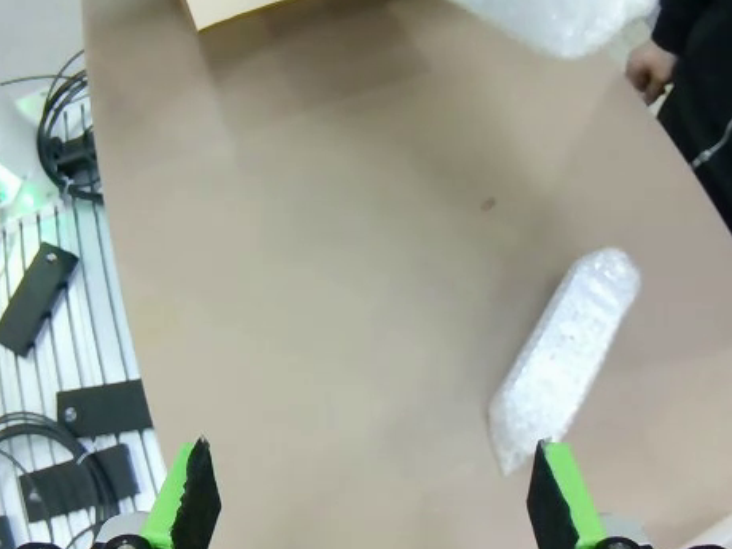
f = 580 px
What's the camera depth reading for point (341, 191)?
[A] 108 cm
[B] 55 cm
B
Please determine how far apart point (524, 54) and point (341, 191) are.
[A] 28 cm
[B] 15 cm
A
Next: point (524, 54) or point (35, 105), which is closer to the camera?
[A] point (524, 54)
[B] point (35, 105)
A
